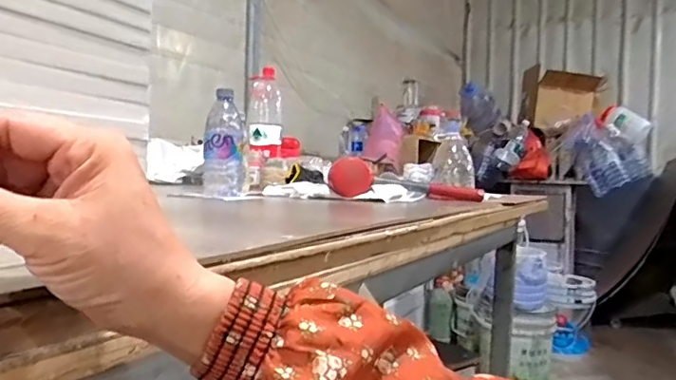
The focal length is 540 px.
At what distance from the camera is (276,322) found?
0.239 meters

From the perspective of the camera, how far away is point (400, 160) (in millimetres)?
2549

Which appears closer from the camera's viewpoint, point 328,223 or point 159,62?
point 328,223

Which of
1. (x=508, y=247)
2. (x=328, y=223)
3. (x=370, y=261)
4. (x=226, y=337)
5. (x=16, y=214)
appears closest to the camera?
(x=16, y=214)

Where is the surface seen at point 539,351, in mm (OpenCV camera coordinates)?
(766, 615, 2048)

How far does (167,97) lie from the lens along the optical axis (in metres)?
1.854

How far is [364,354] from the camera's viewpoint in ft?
0.763

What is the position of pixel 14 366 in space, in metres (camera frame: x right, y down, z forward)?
(-0.139, 0.076, 0.232)

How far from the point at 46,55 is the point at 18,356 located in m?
0.165

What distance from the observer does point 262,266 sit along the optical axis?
385 millimetres

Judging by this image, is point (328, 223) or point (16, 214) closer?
point (16, 214)

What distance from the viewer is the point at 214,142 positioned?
942 millimetres

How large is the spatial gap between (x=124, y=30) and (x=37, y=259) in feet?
0.631

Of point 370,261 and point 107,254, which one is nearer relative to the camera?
point 107,254

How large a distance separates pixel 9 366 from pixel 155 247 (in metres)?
0.084

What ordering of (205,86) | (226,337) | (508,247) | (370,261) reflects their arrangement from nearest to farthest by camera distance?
(226,337) → (370,261) → (508,247) → (205,86)

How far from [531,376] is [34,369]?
6.693ft

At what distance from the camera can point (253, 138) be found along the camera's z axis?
53.82 inches

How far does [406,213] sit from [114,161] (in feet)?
2.228

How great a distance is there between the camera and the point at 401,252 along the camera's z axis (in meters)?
0.599

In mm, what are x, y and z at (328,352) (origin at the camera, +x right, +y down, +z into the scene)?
(-4, 68, 226)

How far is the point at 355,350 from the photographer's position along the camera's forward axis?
232mm

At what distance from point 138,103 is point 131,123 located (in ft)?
0.048
